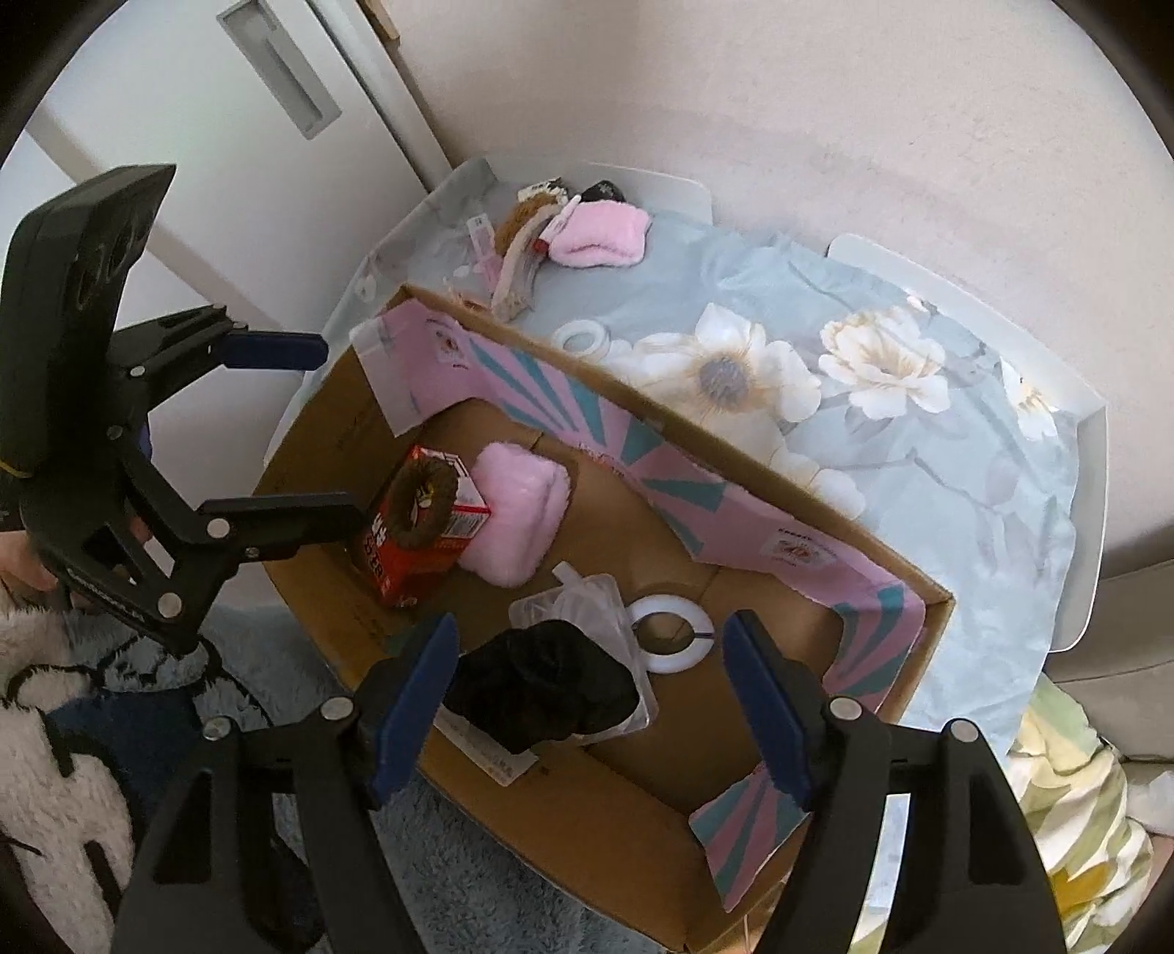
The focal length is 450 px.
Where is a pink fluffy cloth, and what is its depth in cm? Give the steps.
Pixel: (523, 488)
Edge pixels: (481, 577), (534, 453)
Size in the image = √((534 − 481)² + (577 − 453)²) = 135 px
Actual size ≈ 7.2 cm
Distance = focal length × actual size / size in the image = 450 × 7.2 / 135 = 24.0 cm
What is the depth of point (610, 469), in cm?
26.3
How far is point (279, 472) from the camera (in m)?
0.203
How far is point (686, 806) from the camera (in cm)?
20.1
